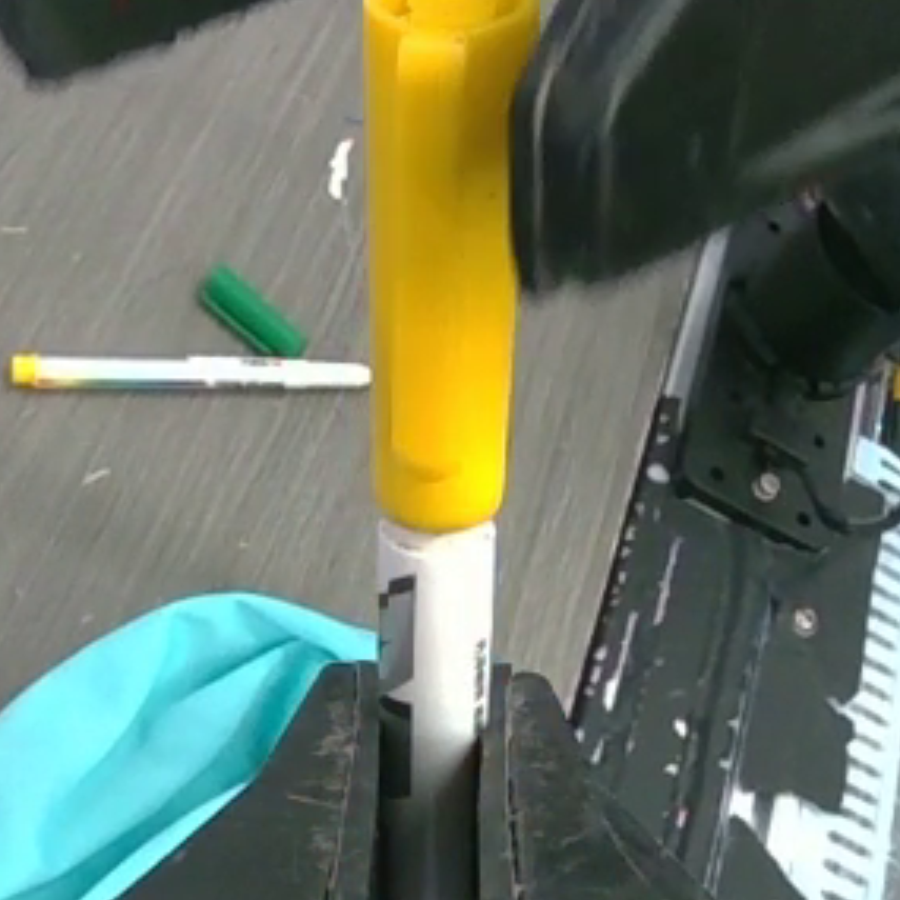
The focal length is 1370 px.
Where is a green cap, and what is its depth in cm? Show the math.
Pixel: (247, 314)
Edge pixels: (208, 279), (292, 355)
Span in the image = sqrt((292 - 208)^2 + (355 - 279)^2) = 113 px
True span: about 3.9 cm
Distance = focal length * true span / span in the image = 1370 * 3.9 / 113 = 47.3 cm
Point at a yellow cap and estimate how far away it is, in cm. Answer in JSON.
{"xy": [453, 11], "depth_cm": 9.0}
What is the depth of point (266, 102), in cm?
52.9
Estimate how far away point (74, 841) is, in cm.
36.7
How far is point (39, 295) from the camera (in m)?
0.454
